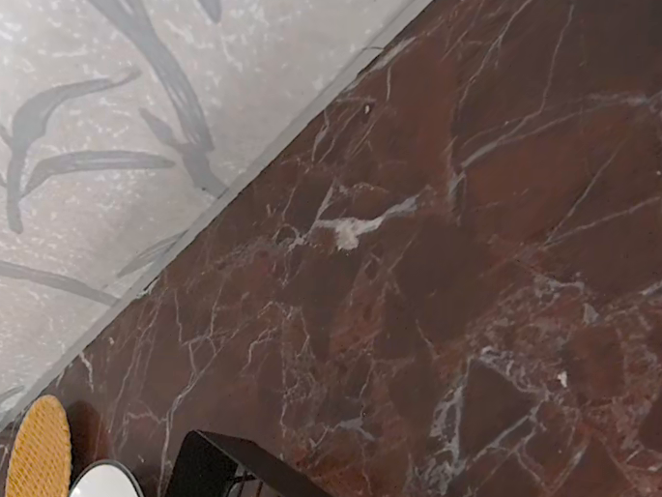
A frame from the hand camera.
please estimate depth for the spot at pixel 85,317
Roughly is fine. around 0.72 m
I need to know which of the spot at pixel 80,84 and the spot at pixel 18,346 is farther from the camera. the spot at pixel 18,346
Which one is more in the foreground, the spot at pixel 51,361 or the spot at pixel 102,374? the spot at pixel 102,374
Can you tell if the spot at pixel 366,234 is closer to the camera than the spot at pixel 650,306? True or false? false
